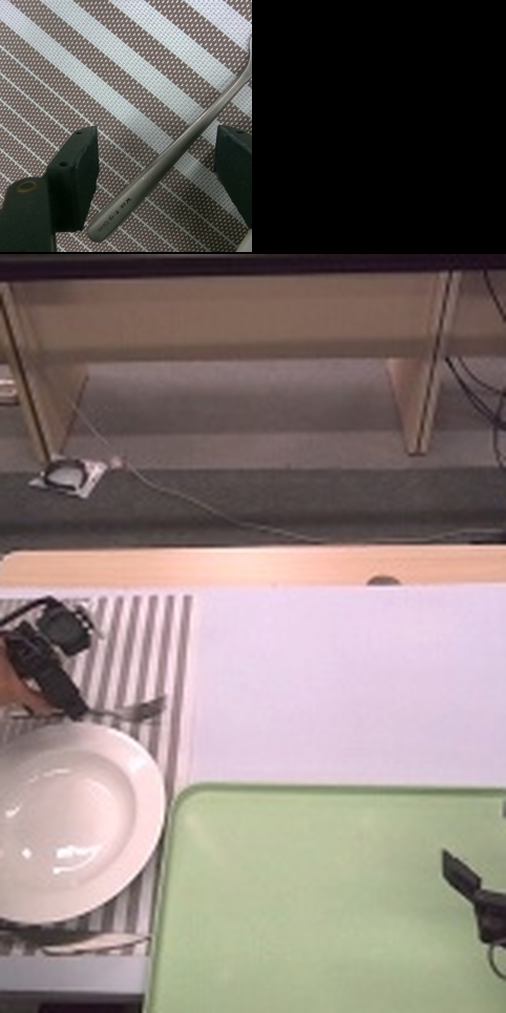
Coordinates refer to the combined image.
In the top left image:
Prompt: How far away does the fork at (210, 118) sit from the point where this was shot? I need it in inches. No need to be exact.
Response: About 5 in

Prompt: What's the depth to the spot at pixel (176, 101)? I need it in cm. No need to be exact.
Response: About 12 cm

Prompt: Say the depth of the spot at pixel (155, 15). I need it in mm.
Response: About 119 mm

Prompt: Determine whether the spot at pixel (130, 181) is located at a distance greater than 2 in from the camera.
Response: Yes

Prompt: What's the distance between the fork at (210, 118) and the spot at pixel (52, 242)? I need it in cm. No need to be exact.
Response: About 10 cm

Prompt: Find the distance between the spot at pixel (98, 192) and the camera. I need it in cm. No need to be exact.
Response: About 14 cm

